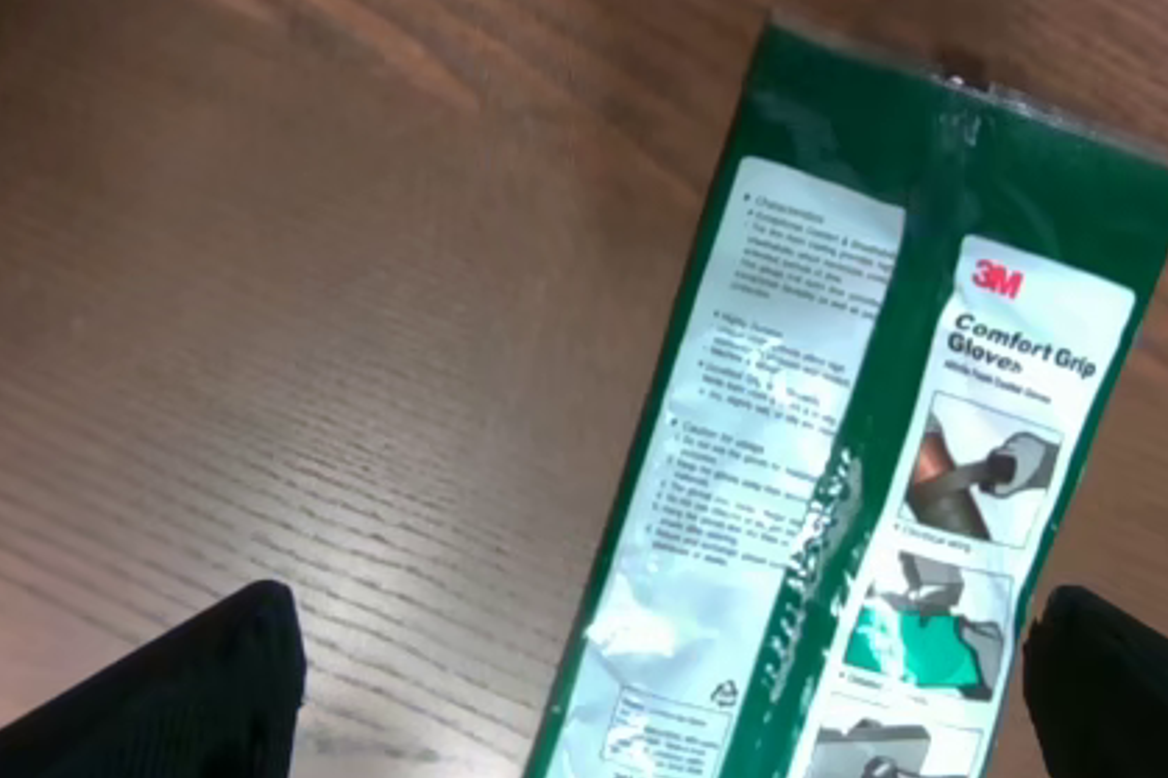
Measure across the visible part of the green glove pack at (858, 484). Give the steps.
Actual size: about 13.3 cm
Edge pixels: (644, 416), (1047, 545)
Apparent size = sqrt((1047 - 644)^2 + (545 - 416)^2) = 423 px
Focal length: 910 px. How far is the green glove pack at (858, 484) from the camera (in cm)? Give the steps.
Distance = focal length * actual size / apparent size = 910 * 13.3 / 423 = 28.6 cm
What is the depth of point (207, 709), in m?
0.078
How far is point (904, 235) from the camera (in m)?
0.263
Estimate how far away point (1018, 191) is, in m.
0.268
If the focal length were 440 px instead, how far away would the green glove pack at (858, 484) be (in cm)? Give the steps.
Distance = focal length * actual size / apparent size = 440 * 13.3 / 423 = 13.8 cm
